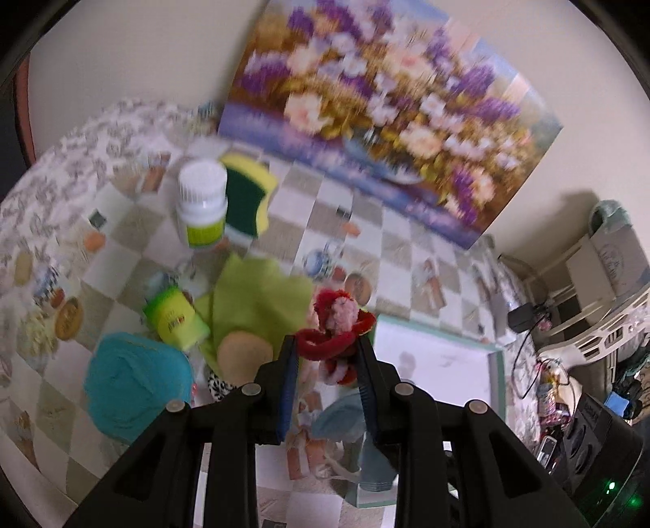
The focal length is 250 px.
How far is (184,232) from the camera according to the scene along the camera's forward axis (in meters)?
0.244

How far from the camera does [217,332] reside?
0.221 meters

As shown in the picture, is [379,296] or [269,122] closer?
[379,296]

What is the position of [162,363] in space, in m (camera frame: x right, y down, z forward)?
(-0.110, 0.058, 0.138)

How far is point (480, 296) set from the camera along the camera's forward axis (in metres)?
0.452

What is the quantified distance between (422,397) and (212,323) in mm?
212

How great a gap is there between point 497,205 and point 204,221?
0.536 m

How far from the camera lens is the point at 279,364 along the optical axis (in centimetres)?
9.4

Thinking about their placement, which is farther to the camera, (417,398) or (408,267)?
(408,267)

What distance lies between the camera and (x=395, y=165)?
40.9cm

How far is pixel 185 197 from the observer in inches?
7.98

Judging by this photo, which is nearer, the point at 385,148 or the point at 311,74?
the point at 311,74

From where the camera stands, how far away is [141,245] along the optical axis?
0.247 m

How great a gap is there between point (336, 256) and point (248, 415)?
0.982ft

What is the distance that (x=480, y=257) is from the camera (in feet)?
1.729

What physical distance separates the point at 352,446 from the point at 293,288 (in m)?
0.191

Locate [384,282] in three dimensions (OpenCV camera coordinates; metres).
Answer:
(0.089, 0.004, 0.362)

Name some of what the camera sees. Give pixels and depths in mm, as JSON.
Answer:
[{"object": "green cloth", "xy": [260, 297], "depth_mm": 219}, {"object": "charger", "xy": [524, 313], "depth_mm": 378}, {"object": "yellow-green sponge", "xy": [246, 201], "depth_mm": 260}, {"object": "white pill bottle", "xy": [201, 209], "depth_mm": 218}, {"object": "flower painting", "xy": [386, 94], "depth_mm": 319}, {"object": "teal soft case", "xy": [134, 382], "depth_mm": 121}]
